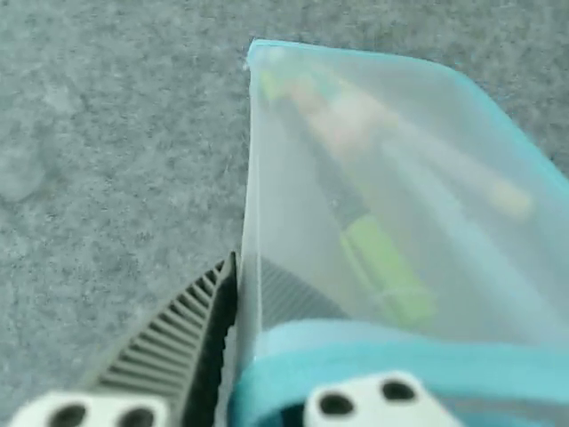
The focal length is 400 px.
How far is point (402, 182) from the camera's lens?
198 millimetres

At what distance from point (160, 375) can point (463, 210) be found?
0.164 m

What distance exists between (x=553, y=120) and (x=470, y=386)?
182 mm

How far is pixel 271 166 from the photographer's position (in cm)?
19.6

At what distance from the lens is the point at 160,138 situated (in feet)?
0.738

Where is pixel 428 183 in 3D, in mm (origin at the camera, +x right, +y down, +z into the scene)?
(72, -16, 198)

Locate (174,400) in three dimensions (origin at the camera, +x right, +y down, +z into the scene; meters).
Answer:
(-0.020, 0.034, 0.076)

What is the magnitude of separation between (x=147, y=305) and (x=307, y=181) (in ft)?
0.357

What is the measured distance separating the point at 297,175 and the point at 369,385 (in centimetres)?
13.0

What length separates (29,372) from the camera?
215 mm

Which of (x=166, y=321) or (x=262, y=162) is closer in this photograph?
(x=166, y=321)

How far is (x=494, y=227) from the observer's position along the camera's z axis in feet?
0.631

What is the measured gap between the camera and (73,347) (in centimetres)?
21.5

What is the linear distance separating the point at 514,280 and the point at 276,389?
143 millimetres

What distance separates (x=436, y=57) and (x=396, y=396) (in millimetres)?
203

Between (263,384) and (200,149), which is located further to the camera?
(200,149)

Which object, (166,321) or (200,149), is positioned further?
(200,149)

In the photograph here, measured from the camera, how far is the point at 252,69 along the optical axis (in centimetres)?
22.3

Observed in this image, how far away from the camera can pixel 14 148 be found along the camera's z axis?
0.227 metres

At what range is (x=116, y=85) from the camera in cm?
22.8

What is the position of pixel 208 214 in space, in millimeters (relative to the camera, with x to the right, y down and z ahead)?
(-41, -1, 220)
